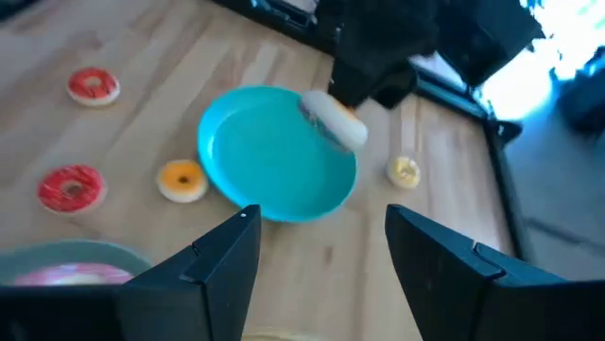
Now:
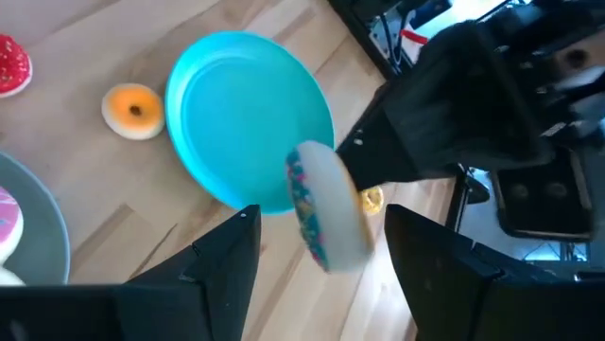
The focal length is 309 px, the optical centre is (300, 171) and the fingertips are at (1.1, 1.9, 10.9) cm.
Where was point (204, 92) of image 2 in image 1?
[228, 145]
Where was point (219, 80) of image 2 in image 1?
[235, 132]
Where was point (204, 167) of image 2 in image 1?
[251, 199]
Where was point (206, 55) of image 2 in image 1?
[217, 118]
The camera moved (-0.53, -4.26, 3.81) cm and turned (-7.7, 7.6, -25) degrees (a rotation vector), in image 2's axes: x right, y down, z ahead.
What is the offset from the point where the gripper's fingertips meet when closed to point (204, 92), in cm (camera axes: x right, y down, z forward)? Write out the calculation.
Same point in image 1: (228, 145)
Lens distortion: small
Corrected for the turn = (228, 145) rotated by (7.7, -7.6, 25) degrees = (210, 63)
Parallax in y = 63 - 92 = -29 px
Pixels from centre = 63 - 171 = -108 px
Depth = (focal length * move down - pixels from centre * move ahead) / parallax = (309 * (-4.26) - (-108) * 3.81) / (-29) = (-1316.34 - (-411.48)) / (-29) = -904.86 / (-29) = 31.2 cm
Right of the camera = (x - centre x) * depth / focal length = (204 - 300) * 31.2 / 309 = -9.7 cm
Down from the camera = (y - centre y) * depth / focal length = (92 - 171) * 31.2 / 309 = -8.0 cm
Offset = (right, down, depth) - fingertips = (-9.7, -8.0, 31.2) - (1.1, 1.9, 10.9) = (-10.8, -9.9, 20.3) cm
Would the fingertips close on that exact spot? no
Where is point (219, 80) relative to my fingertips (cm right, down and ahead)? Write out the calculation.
Same point in image 1: (235, 132)
Lens distortion: small
Corrected for the turn = (235, 132) rotated by (7.7, -7.6, 25) degrees = (223, 53)
Parallax in y = 53 - 80 = -27 px
Pixels from centre = 53 - 171 = -118 px
Depth = (focal length * move down - pixels from centre * move ahead) / parallax = (309 * (-4.26) - (-118) * 3.81) / (-27) = (-1316.34 - (-449.58)) / (-27) = -866.76 / (-27) = 32.1 cm
Right of the camera = (x - centre x) * depth / focal length = (219 - 300) * 32.1 / 309 = -8.4 cm
Down from the camera = (y - centre y) * depth / focal length = (80 - 171) * 32.1 / 309 = -9.5 cm
Offset = (right, down, depth) - fingertips = (-8.4, -9.5, 32.1) - (1.1, 1.9, 10.9) = (-9.5, -11.4, 21.2) cm
Would the fingertips close on that exact spot? no
